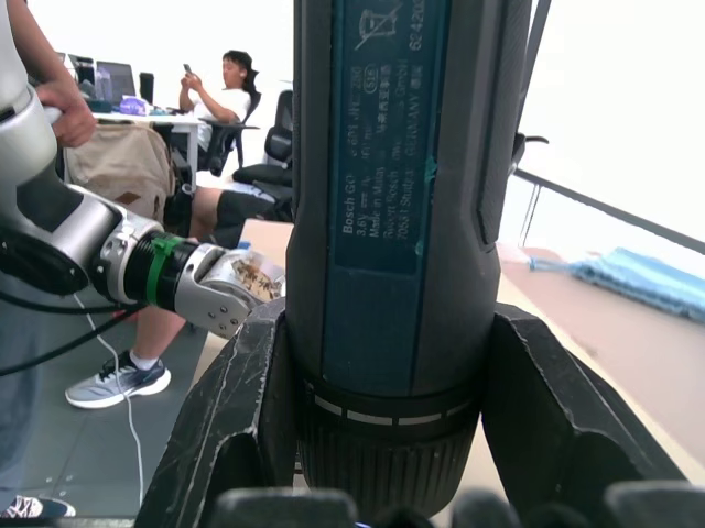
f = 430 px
**Question:** Does the point at column 497, row 187 sit beyond the 3 centimeters mark from the camera?
**Answer:** Yes.

**Question:** is the camera less than 20 centimeters away from the point at column 331, row 367
**Answer:** Yes.

**Question:** Can you tell how far the electric screwdriver at pixel column 401, row 198 is from the camera? No need to be exact. Tell me briefly. Don't guess: give 'N/A' if it isn't shown.
**Answer:** Estimated at 6 centimeters.

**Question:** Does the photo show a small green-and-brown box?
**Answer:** No.

